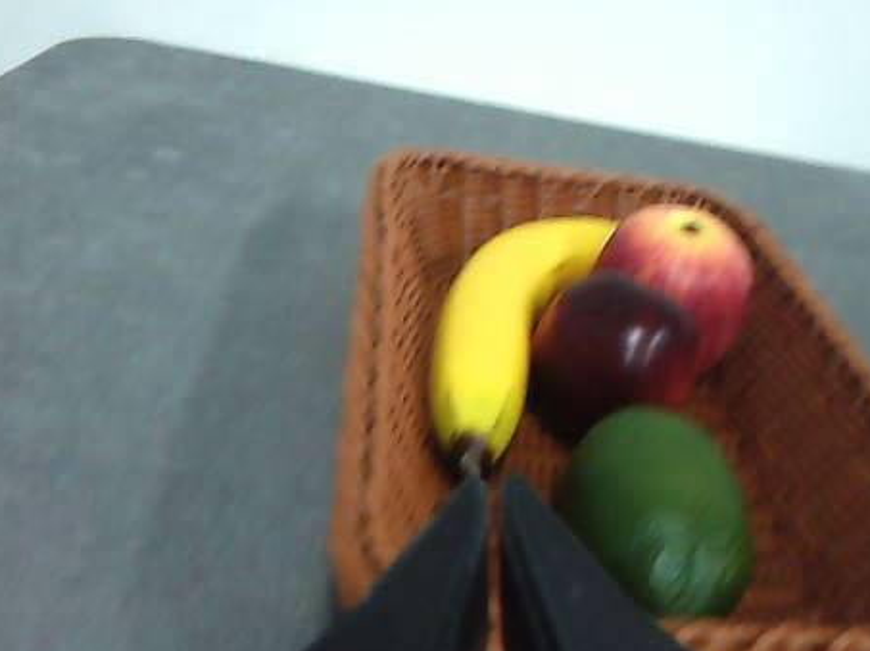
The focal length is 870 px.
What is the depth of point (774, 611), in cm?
28.5
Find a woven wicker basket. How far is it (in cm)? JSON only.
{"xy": [865, 559], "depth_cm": 28.2}
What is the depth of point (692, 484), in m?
0.25
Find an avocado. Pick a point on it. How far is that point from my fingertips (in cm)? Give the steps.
Where the fingertips would meet: at (501, 499), depth ≈ 12.3 cm
Avocado: at (657, 509), depth ≈ 24.3 cm
Ahead = object depth − fingertip depth = 24.3 − 12.3 = 12.0 cm
Right of the fingertips ≈ 4.4 cm
Down from the fingertips ≈ 3.2 cm
Distance = √(ahead² + right² + down²) = √(12.0² + 4.4² + 3.2²) = 13.2 cm
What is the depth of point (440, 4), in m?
0.69
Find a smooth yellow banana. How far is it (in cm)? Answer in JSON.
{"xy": [490, 325], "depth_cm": 32.5}
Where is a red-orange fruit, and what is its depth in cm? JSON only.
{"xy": [690, 264], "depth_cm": 35.3}
